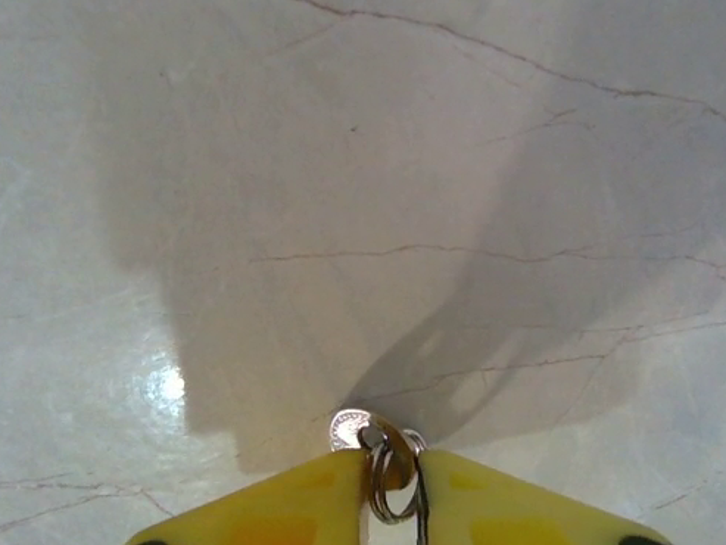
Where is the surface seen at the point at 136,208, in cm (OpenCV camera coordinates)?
(-3.1, -0.9, 8.0)

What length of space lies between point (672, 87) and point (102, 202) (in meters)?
0.082

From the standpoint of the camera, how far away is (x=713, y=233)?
90 mm

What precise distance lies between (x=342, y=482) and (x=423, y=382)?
0.076 ft

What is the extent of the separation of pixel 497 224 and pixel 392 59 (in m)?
0.028

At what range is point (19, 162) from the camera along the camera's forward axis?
3.02 inches

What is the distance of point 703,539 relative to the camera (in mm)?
116

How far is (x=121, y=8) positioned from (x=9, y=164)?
2.5cm

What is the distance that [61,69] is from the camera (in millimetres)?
73

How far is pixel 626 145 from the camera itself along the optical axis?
0.083 metres

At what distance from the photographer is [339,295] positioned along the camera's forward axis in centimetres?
8.8

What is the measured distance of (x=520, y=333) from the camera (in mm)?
93

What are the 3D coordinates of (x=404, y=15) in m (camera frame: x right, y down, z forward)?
(0.005, -0.033, 0.074)

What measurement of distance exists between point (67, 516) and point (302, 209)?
66 mm

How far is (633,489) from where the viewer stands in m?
0.109

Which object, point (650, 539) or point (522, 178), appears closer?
point (650, 539)

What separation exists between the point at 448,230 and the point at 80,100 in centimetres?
5.3

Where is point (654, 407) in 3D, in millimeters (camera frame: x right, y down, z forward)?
(52, 24, 102)

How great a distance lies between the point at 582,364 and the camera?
0.318 feet

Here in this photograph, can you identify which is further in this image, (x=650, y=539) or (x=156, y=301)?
(x=156, y=301)

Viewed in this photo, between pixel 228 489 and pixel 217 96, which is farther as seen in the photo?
pixel 228 489
